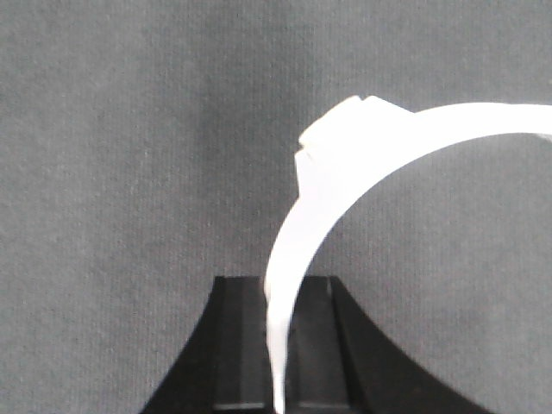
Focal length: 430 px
Question: Judging from the image, how far is pixel column 28, row 130 from pixel column 267, row 214? Report lengths in cm. Tell me briefly.
Answer: About 12.8 cm, straight-line.

Question: Checking: how far is pixel column 28, row 130 from my camera right now? Report lengths in cm. Tell me briefly.
Answer: Around 21.7 cm.

Question: How far does pixel column 267, row 214 lie from the point of view of this shot? Report lengths in cm. Tell me briefly.
Answer: About 21.9 cm from the camera.

